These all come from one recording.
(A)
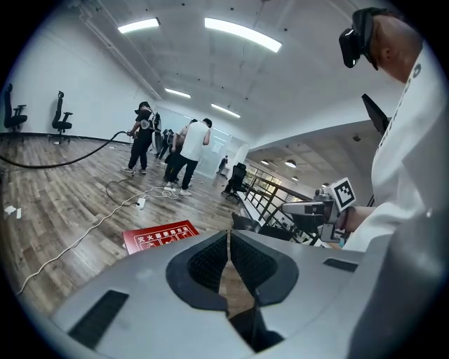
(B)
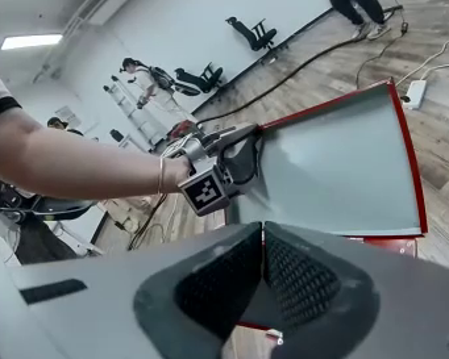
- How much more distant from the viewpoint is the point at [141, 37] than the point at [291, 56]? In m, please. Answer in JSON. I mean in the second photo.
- {"result_m": 0.82}
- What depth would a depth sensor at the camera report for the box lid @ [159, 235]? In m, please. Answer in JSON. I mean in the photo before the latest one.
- {"result_m": 0.39}
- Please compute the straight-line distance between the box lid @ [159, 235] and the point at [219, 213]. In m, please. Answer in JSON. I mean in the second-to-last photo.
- {"result_m": 1.70}
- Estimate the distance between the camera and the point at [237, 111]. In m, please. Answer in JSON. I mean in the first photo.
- {"result_m": 4.49}
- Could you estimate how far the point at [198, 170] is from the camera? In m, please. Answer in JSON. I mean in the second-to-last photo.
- {"result_m": 4.97}
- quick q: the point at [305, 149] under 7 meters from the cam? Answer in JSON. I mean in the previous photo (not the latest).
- {"result": true}
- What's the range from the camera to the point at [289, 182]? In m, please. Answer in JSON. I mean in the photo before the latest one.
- {"result_m": 6.51}
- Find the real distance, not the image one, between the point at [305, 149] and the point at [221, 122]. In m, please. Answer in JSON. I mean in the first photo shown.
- {"result_m": 4.24}
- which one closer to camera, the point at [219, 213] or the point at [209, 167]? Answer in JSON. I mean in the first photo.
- {"result": "point at [219, 213]"}
